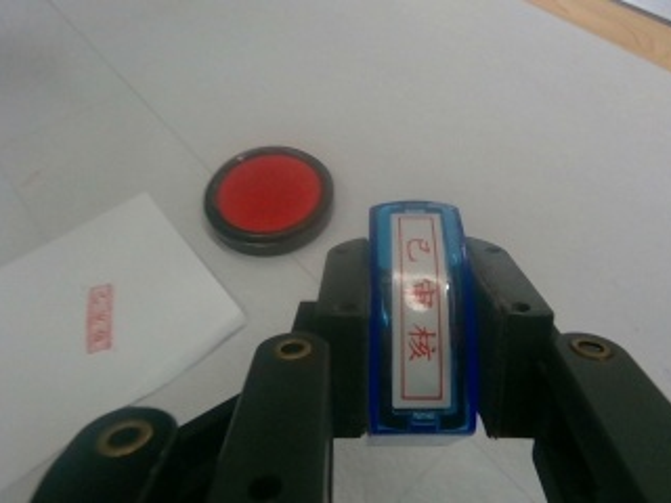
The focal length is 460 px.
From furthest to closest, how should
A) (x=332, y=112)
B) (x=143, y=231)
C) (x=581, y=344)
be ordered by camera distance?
1. (x=332, y=112)
2. (x=143, y=231)
3. (x=581, y=344)

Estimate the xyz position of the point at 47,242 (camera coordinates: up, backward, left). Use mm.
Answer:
(5, -254, 152)

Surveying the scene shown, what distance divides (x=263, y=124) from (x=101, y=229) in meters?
0.114

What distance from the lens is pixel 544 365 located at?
0.229 ft

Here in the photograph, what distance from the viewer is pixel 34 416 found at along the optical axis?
0.202 m

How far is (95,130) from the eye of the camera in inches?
11.90

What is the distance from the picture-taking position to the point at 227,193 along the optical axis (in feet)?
0.816

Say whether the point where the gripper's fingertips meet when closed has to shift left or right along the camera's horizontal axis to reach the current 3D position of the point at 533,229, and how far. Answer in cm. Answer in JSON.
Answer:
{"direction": "right", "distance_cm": 8.9}

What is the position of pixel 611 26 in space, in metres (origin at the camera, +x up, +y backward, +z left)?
(0.196, -0.374, -0.239)

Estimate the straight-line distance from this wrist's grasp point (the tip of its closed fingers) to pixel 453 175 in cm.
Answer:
16.8

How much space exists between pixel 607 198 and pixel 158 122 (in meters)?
0.279

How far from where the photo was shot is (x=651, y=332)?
0.658 feet

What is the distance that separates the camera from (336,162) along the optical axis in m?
0.275

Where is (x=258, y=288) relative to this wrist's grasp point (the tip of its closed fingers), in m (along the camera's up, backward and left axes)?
(-0.012, -0.118, 0.055)

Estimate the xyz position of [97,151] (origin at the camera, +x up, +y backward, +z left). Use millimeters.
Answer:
(61, -291, 146)

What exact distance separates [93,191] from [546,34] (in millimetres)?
340

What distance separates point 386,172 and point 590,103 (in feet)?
0.502

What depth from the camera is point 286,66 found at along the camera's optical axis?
33.3 centimetres

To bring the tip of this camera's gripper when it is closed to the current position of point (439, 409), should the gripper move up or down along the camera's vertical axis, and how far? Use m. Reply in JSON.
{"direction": "down", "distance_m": 0.022}

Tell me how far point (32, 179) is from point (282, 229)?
162 mm

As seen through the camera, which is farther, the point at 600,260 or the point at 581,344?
the point at 600,260

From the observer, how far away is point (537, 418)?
0.238 ft

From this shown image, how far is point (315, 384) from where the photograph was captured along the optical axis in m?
0.061

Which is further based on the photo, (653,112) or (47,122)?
(47,122)

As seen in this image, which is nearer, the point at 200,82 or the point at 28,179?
the point at 28,179

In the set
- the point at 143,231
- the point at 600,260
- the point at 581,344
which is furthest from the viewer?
the point at 143,231
